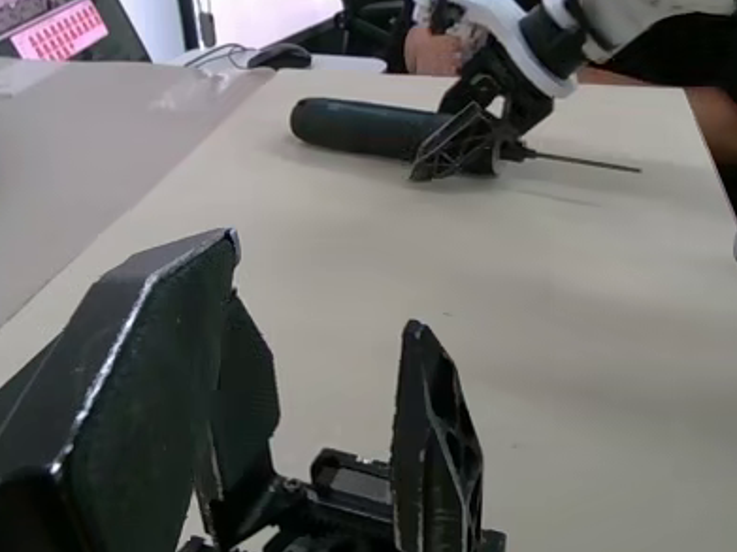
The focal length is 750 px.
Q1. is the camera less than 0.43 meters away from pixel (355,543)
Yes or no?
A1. Yes

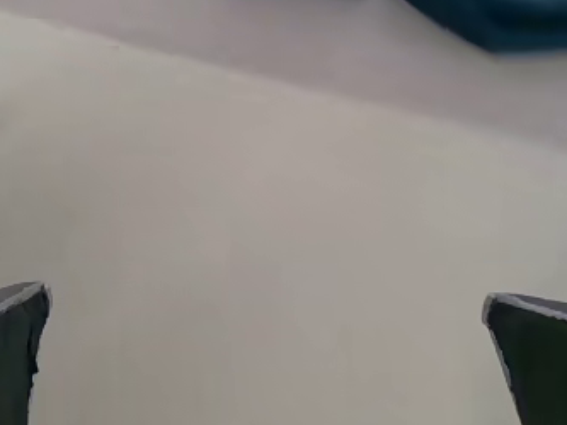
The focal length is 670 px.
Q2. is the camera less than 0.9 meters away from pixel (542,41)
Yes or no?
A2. Yes

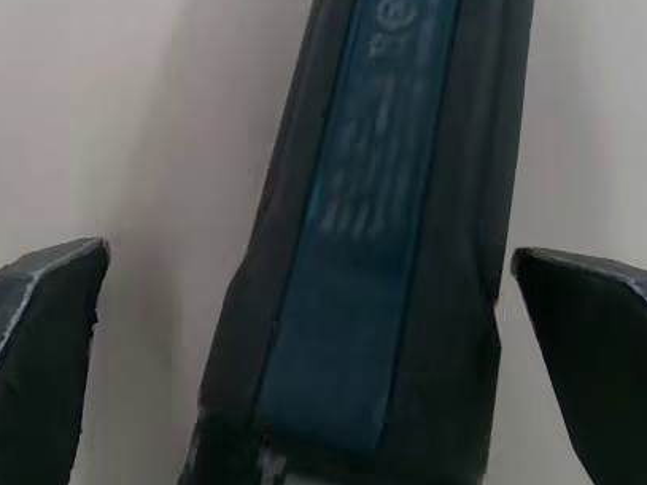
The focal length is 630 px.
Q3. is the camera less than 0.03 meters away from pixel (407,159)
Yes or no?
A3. No

